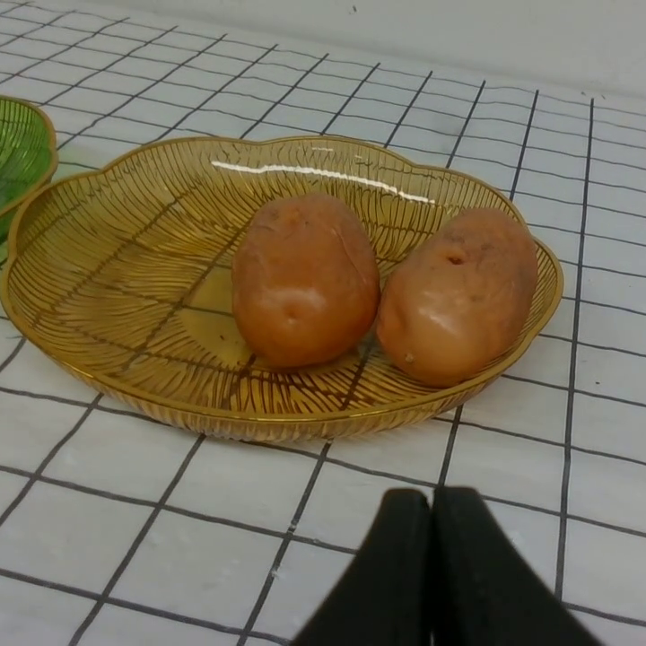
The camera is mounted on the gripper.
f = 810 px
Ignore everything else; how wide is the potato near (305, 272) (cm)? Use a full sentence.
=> The width across the potato near (305, 272) works out to 6.1 centimeters.
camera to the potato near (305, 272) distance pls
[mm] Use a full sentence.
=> Looking through the camera, the potato near (305, 272) is about 329 millimeters away.
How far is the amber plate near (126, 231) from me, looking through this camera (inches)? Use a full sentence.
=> The range from the camera to the amber plate near (126, 231) is 16.8 inches.
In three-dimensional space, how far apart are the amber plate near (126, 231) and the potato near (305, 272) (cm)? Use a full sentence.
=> Measured point to point, the amber plate near (126, 231) and the potato near (305, 272) are 14.6 centimeters apart.
